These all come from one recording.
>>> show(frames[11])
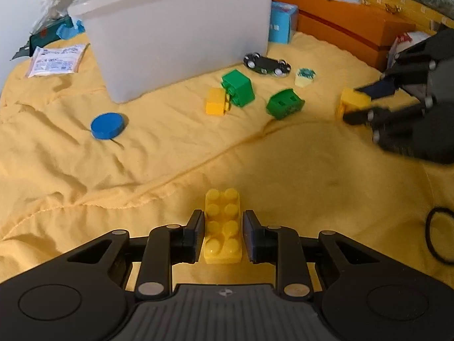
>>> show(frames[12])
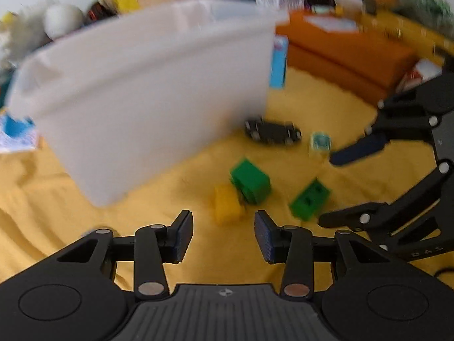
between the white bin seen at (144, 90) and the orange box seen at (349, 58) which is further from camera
Depth comparison of the white bin seen at (144, 90) and the orange box seen at (349, 58): the farther is the orange box.
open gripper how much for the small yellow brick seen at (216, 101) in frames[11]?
Side to side, the width of the small yellow brick seen at (216, 101) in frames[11] is about 2.5 centimetres.
